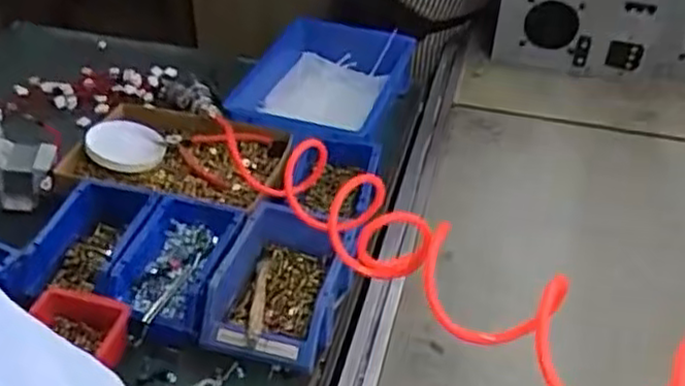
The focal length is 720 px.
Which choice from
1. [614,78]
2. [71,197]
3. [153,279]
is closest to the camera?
[153,279]

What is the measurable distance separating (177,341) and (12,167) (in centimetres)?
33.8

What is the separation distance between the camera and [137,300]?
2.581ft

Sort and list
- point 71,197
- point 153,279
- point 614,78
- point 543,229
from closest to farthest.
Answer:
point 153,279 → point 71,197 → point 543,229 → point 614,78

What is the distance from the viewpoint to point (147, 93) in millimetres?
1145

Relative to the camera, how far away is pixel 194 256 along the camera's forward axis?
0.830 metres

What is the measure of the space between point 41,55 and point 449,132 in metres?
0.760

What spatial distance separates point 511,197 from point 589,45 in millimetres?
317

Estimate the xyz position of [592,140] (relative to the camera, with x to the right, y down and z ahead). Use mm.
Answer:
(393, -82, 1137)

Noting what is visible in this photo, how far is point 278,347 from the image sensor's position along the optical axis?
28.52 inches

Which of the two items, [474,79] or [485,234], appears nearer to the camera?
[485,234]

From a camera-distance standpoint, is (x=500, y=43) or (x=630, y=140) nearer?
(x=630, y=140)

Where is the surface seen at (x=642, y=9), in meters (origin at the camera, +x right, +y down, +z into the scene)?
(0.471, -0.288, 1.138)

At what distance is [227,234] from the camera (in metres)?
0.829

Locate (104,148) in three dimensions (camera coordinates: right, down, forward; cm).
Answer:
(-31.0, -5.9, 94.5)

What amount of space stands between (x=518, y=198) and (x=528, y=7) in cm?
33.5

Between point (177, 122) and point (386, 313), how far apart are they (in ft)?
1.292

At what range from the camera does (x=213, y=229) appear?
0.849m

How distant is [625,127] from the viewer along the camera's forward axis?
1140mm

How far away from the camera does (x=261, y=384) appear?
2.445 ft

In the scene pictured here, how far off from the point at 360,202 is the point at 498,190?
33.3 cm

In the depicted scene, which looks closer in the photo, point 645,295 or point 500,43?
point 645,295

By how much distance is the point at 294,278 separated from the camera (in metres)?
0.830
